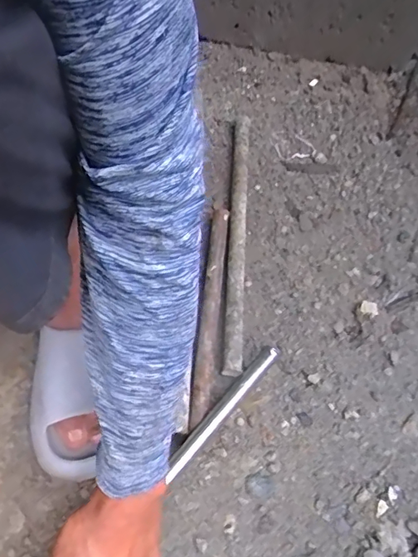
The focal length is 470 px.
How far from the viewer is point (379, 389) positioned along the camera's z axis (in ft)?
1.773

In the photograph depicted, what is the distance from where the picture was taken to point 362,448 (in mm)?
508

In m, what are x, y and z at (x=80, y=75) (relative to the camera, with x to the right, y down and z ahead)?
(-0.061, -0.097, 0.220)

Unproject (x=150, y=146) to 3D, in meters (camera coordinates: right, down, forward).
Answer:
(-0.032, -0.073, 0.255)

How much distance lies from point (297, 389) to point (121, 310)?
11.65 inches

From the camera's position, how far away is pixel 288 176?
2.200ft

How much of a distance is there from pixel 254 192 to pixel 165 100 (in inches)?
16.82

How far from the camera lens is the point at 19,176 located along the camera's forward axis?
0.667 feet

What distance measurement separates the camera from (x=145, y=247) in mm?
291

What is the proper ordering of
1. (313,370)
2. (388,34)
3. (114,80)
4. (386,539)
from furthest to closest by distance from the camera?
(388,34), (313,370), (386,539), (114,80)

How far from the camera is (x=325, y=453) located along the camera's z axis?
0.508m

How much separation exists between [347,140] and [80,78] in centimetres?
56.6

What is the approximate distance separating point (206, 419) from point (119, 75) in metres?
0.364

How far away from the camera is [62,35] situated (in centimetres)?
20.8

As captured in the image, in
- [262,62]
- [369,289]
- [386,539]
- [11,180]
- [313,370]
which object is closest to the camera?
[11,180]

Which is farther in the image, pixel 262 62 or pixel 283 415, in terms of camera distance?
pixel 262 62

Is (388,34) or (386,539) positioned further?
(388,34)

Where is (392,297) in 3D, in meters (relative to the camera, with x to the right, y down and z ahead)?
(0.229, 0.024, 0.592)

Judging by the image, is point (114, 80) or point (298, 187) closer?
point (114, 80)

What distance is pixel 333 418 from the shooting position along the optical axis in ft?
1.718

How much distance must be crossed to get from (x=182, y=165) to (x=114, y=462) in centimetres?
22.2

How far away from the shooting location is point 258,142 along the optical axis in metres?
0.711

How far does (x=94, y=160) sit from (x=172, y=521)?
1.228 ft
